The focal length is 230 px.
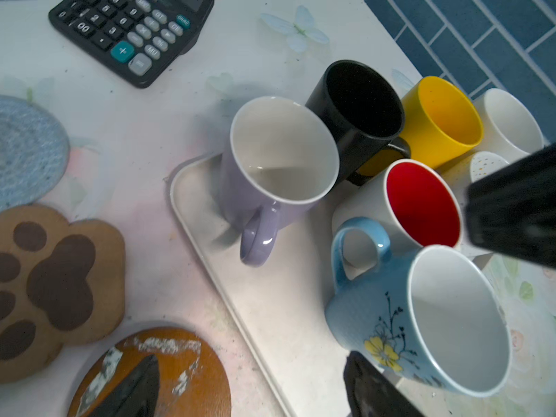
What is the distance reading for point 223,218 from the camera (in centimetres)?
23.0

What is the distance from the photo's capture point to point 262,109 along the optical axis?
0.649ft

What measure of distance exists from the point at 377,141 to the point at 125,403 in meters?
0.213

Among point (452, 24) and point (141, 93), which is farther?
point (452, 24)

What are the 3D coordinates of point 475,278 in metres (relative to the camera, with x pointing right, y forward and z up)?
(0.136, 0.177, -0.046)

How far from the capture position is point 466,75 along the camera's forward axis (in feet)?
1.672

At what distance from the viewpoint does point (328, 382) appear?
0.698ft

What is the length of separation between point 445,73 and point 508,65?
0.292 feet

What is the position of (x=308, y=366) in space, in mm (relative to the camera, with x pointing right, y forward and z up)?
(27, 211, -136)

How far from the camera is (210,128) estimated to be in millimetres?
263

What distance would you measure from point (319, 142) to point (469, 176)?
163mm

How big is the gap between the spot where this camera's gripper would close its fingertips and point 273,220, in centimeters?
9.4

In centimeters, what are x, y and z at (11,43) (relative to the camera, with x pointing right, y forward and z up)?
(-25.8, 21.0, 15.0)

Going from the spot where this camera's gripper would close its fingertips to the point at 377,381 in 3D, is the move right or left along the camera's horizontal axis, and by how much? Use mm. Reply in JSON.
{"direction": "right", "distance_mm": 43}

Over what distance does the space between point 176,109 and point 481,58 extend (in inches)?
21.59

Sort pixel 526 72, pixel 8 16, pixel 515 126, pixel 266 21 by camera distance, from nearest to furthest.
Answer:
1. pixel 8 16
2. pixel 515 126
3. pixel 266 21
4. pixel 526 72

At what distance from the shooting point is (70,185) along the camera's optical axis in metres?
0.186

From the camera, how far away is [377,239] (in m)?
0.181

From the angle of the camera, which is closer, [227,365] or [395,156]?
[227,365]

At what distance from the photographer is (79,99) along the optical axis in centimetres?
21.7

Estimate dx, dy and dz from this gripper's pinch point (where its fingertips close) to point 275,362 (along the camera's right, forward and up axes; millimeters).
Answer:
(8, 111, -71)

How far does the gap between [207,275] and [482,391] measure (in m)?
0.195

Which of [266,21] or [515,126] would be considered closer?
[515,126]

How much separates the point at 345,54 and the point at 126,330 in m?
0.481

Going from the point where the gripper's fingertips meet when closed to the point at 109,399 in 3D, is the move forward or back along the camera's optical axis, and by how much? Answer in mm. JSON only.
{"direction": "back", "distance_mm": 28}

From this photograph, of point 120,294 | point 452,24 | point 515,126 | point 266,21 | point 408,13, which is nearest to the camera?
point 120,294

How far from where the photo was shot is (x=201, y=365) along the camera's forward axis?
0.549 feet
